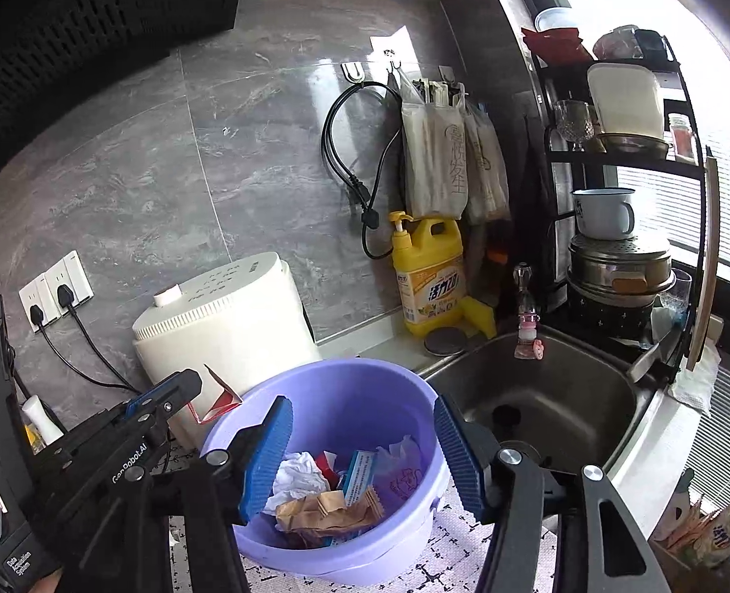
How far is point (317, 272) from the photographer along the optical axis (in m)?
0.53

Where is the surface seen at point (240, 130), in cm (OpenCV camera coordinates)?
(-20.1, -27.7, 40.8)

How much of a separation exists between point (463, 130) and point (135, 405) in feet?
1.98

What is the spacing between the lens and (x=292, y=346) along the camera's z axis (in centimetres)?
30.2

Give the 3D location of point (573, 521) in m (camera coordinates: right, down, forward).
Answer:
(0.054, 0.055, 0.045)

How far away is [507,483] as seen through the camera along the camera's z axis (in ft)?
0.20

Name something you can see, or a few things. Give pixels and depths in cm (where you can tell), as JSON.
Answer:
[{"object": "yellow sponge", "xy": [480, 314], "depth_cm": 54.3}, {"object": "yellow detergent bottle", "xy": [431, 279], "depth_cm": 53.8}, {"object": "black cable", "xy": [352, 181]}, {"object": "crumpled white tissue", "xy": [301, 478], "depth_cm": 23.4}, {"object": "mug", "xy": [602, 213], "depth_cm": 39.5}, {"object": "small blue-and-white packet", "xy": [360, 475], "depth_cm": 21.7}]

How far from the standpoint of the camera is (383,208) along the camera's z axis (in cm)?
53.9

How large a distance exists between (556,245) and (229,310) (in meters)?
0.58

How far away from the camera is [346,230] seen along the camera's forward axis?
53.3 centimetres

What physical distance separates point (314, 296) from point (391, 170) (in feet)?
0.91

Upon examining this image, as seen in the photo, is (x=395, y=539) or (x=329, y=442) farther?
(x=329, y=442)

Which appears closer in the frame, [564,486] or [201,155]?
[564,486]

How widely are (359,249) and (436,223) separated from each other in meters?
0.15

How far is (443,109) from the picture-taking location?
1.506ft

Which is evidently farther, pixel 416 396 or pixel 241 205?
pixel 241 205

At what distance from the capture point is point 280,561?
0.354 feet

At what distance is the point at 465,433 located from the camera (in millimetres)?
83
